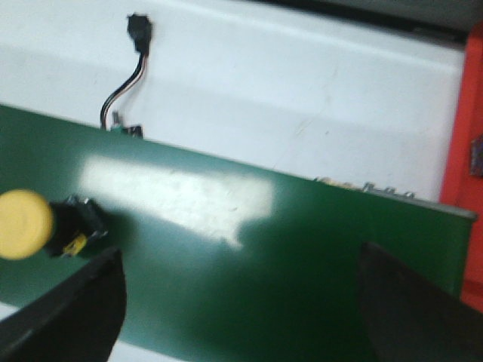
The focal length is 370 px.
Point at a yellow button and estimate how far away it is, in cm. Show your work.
Pixel: (26, 213)
Edges: (27, 190), (27, 256)
Size in the image = 256 - 190 = 66 px
True size ~ 3.5 cm
Distance from the camera = focal length * true size / size in the image = 370 * 3.5 / 66 = 19.6 cm
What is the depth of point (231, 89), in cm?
35.4
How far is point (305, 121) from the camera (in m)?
0.343
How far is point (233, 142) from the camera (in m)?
0.342
